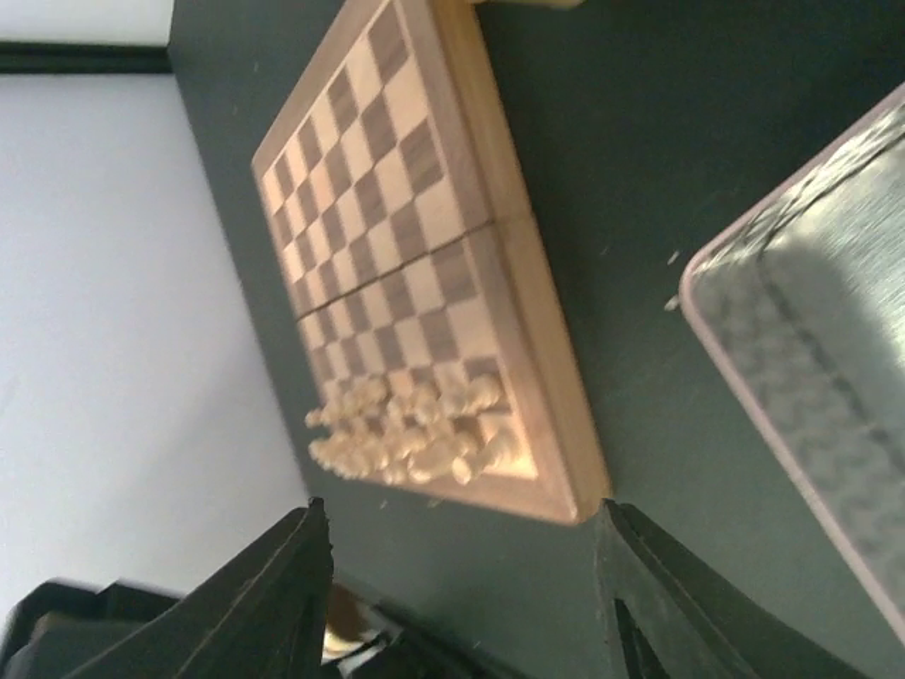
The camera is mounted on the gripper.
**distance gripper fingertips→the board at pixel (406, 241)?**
Something like 228 mm.

